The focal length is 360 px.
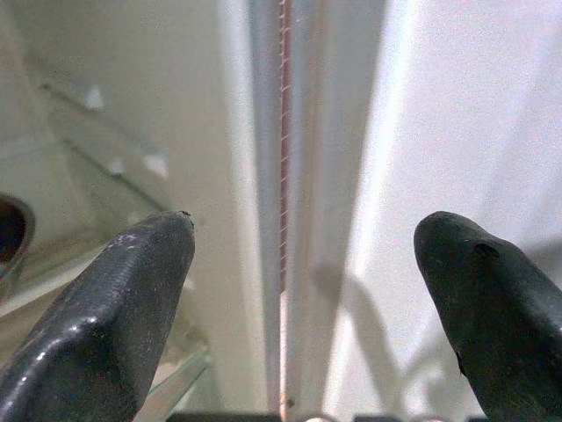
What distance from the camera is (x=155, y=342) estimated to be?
75 millimetres

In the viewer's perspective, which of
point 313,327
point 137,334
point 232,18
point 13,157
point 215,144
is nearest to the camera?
point 137,334

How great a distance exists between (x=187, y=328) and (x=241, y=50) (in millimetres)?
301

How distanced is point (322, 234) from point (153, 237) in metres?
0.12

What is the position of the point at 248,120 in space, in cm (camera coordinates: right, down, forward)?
(-1.6, -4.0, 15.9)

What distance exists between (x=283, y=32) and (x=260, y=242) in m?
0.11

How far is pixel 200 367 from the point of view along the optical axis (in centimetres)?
37.8

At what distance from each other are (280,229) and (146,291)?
131 mm

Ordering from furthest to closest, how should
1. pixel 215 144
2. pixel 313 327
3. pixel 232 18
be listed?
1. pixel 313 327
2. pixel 215 144
3. pixel 232 18

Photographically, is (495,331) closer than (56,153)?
Yes

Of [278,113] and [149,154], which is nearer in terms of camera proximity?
[278,113]

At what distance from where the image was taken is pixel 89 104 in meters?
0.27

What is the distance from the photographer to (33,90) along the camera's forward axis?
34.0 cm

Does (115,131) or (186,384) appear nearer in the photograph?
(115,131)

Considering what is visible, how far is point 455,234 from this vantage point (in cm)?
8.2

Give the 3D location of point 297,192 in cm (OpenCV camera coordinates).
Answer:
(0.7, -0.9, 17.7)

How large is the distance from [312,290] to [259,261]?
3.7 cm

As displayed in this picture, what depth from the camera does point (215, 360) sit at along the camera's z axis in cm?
36.7

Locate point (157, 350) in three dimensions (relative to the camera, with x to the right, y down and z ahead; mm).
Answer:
(-27, 30, 77)

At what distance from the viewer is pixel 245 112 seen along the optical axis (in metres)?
0.16

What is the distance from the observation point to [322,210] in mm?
178

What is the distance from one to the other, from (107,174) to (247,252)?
0.582ft

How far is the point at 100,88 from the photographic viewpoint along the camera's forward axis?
245 millimetres
